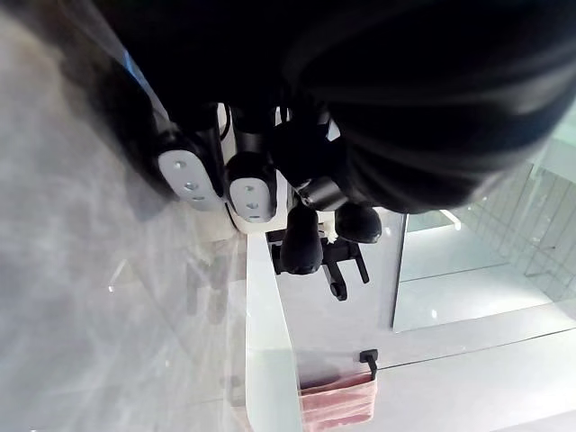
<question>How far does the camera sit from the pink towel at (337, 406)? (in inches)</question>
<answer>Roughly 40.2in.</answer>
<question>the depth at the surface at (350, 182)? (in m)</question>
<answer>Roughly 0.076m.</answer>
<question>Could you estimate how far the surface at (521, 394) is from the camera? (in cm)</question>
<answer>Roughly 126.4cm.</answer>
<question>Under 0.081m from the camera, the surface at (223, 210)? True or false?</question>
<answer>False.</answer>
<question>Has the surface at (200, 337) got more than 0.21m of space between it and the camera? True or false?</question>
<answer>False.</answer>
